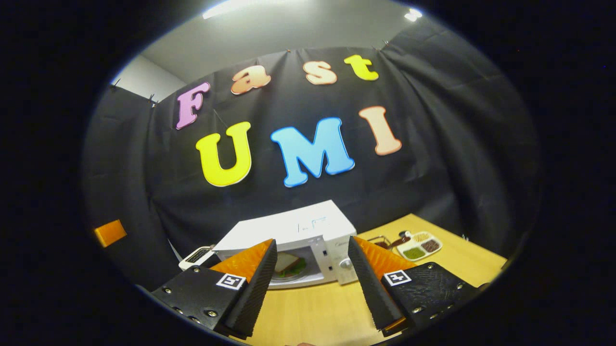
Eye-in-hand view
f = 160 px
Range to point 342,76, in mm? about 698 mm
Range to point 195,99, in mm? about 607 mm
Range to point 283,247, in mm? about 351 mm
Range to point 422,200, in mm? about 687 mm
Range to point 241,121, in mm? about 658 mm
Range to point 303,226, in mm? about 432 mm
